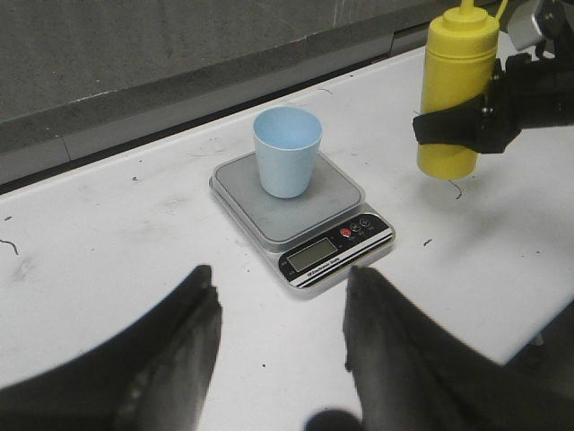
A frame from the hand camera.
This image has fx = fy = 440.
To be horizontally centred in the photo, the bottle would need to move left.
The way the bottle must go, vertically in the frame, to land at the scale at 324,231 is down.
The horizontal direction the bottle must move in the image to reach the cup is left.
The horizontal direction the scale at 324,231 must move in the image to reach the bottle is right.
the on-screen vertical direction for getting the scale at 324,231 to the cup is up
